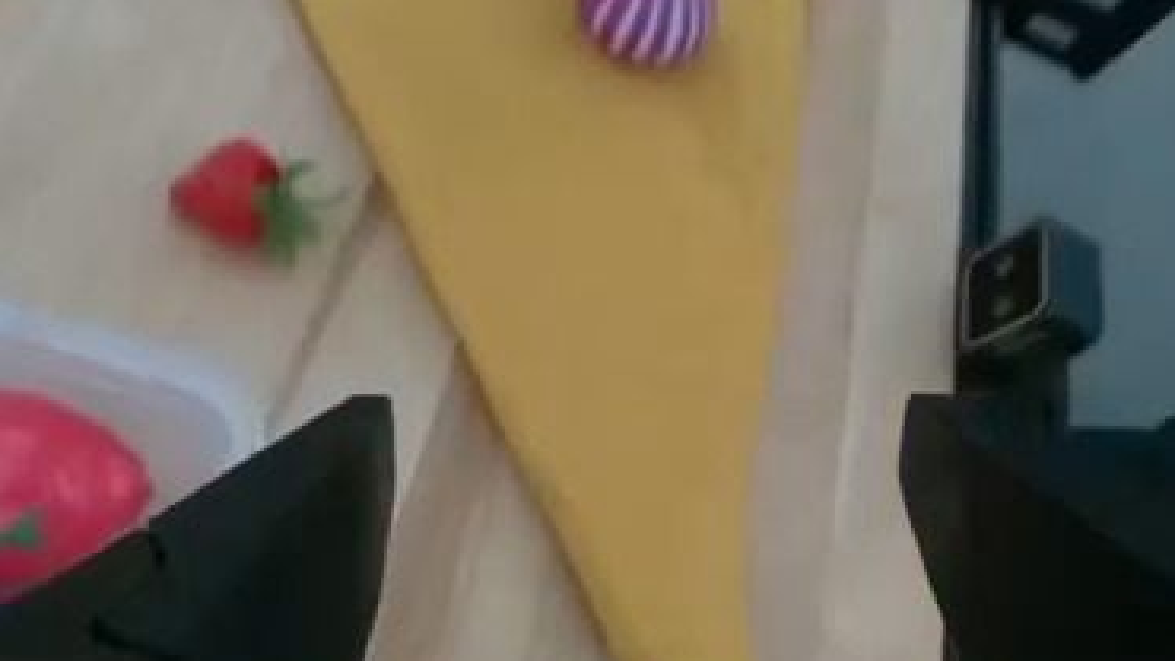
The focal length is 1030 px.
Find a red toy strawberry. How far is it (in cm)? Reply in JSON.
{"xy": [233, 195], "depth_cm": 31.2}
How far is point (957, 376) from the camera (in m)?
0.395
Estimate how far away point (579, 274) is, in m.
0.358
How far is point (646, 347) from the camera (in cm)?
35.2
